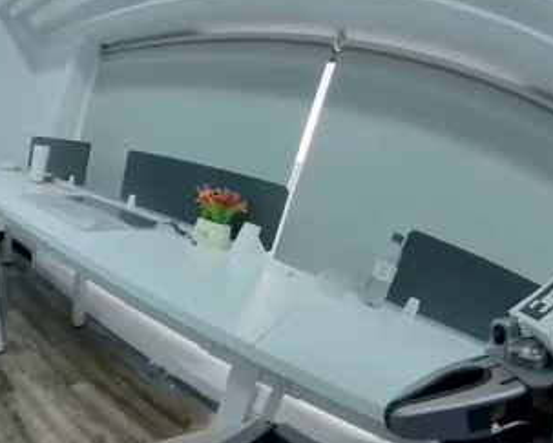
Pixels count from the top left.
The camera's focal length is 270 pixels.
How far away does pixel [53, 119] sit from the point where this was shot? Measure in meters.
In camera coordinates, pixel [53, 119] has a depth of 1.728 m.
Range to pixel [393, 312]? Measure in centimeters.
From the viewpoint of this photo, pixel [393, 312] is 75.8 cm away.
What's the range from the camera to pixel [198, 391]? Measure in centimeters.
Pixel [198, 391] appears at a camera distance of 112.4 cm.
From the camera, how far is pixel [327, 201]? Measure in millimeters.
The camera is separated from pixel [327, 201] by 1202 mm.
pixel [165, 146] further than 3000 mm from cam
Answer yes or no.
no
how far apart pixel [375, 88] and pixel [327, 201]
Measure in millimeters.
Measured in 3D, the distance from pixel [375, 88] to pixel [327, 201] is 540 mm.
